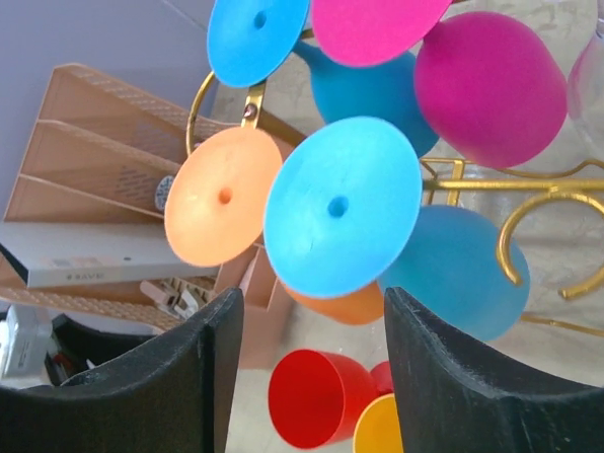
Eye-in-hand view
Compute the distance along the gripper's forward axis from the finger tips to the yellow cup at x=377, y=446. Reply in plain English.
=> About 1.4 cm.
How much do the fingers need to go left or right to get in line with the yellow cup at x=377, y=446? Reply in plain English.
=> From here, 4.8 cm to the right.
